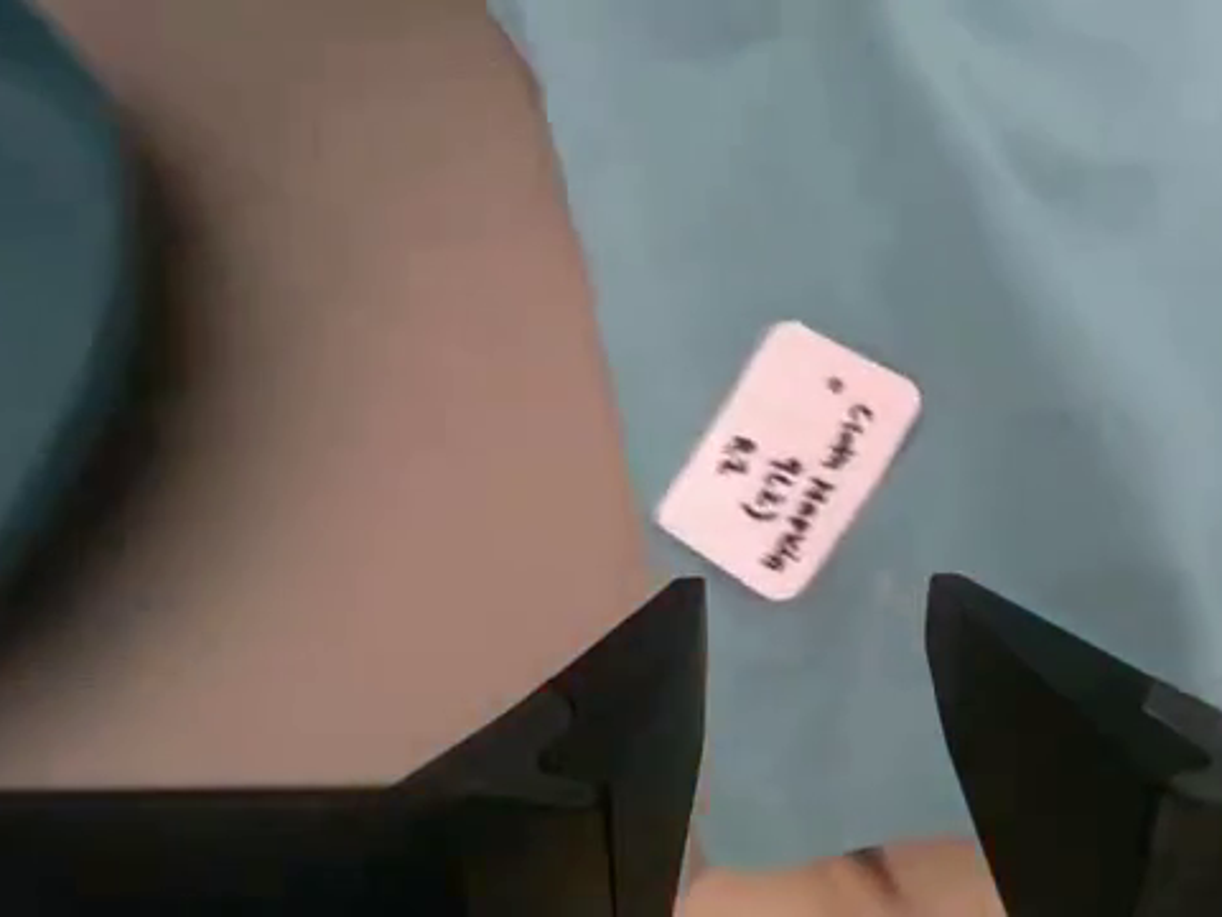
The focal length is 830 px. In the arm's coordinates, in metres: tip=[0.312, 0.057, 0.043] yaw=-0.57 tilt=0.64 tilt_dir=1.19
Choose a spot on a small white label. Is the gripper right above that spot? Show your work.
Small white label: pixel (777, 480)
Where the gripper would land: (827, 630)
Error right in the image ~ -0.009 m
Error up in the image ~ 0.030 m
Image right, in the arm's axes = (cos(yaw), sin(yaw)) = (cos(-0.57), sin(-0.57)) = (0.842, -0.540)
Image up, in the arm's axes = (-sin(yaw), cos(yaw)) = (0.540, 0.842)
Move = error right * image right + error up * image up = -0.009 * (0.842, -0.540) + 0.030 * (0.540, 0.842) = (0.009, 0.030) m
Target = tip + move = (0.312, 0.057) + (0.009, 0.030) = (0.321, 0.087) m
Length of the move = sqrt(0.009**2 + 0.030**2) = 0.031 m
Lined up (within 0.02 m)? 0.031 >= 0.02, so no
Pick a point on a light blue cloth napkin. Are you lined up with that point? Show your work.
Light blue cloth napkin: pixel (1164, 217)
Where the gripper would land: (827, 630)
Error right in the image ~ 0.073 m
Error up in the image ~ 0.085 m
Image right, in the arm's axes = (cos(yaw), sin(yaw)) = (cos(-0.57), sin(-0.57)) = (0.842, -0.540)
Image up, in the arm's axes = (-sin(yaw), cos(yaw)) = (0.540, 0.842)
Move = error right * image right + error up * image up = 0.073 * (0.842, -0.540) + 0.085 * (0.540, 0.842) = (0.107, 0.032) m
Target = tip + move = (0.312, 0.057) + (0.107, 0.032) = (0.419, 0.089) m
Length of the move = sqrt(0.107**2 + 0.032**2) = 0.112 m
Lined up (within 0.02 m)? 0.112 >= 0.02, so no
